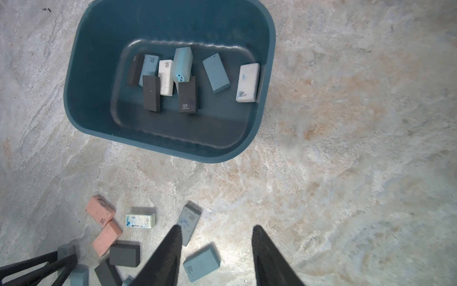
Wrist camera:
Suppose the ink-stained white eraser @ column 135, row 221 is pushed on its right side, camera view. Does it slide toward the small white eraser @ column 248, row 80? no
If the robot visits the small white eraser @ column 248, row 80 first and then the grey eraser @ column 124, row 253, which way does it travel between them, right or left? left
